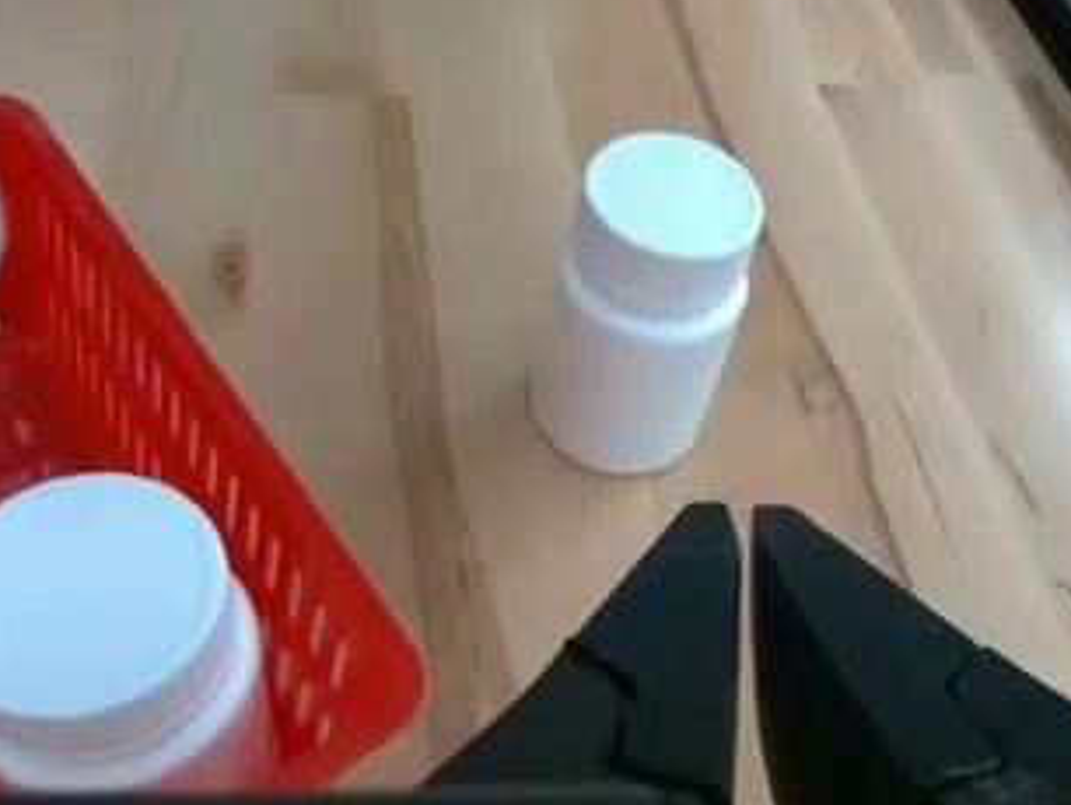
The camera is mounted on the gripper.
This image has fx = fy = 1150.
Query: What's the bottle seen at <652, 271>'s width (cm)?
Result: My estimate is 3.7 centimeters.
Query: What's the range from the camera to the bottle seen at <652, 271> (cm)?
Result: 21.4 centimeters.
